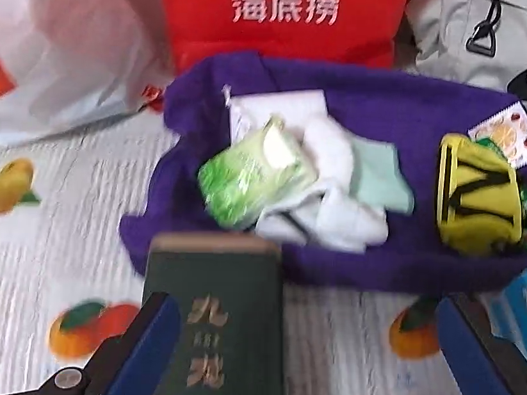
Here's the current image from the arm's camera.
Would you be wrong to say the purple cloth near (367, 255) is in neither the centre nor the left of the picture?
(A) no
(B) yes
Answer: A
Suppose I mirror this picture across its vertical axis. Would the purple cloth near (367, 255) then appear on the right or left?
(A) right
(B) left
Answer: B
